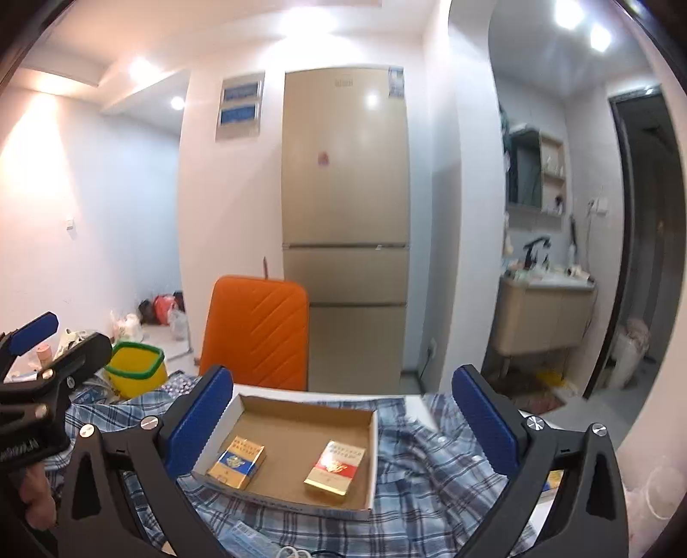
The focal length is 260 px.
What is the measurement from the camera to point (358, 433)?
384 millimetres

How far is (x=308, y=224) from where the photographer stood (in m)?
1.022

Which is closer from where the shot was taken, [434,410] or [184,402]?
[184,402]

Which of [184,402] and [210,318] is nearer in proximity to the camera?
[184,402]

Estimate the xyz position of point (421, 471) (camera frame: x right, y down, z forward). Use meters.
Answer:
(0.110, 0.256, 0.294)

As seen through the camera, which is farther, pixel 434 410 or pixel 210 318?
pixel 210 318

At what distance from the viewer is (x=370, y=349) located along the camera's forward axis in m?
1.152

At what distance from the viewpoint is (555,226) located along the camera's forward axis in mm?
1423

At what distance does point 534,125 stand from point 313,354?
212.0 centimetres

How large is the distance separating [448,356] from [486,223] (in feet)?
2.223

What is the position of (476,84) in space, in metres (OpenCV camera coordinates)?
(0.654, -1.005, 0.870)

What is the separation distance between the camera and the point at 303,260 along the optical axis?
3.480 ft

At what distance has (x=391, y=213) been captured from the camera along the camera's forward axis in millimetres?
1002

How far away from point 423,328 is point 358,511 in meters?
1.515

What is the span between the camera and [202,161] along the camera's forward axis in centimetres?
142.4

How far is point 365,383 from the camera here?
120.4 centimetres

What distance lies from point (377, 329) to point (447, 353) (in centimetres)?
42.1
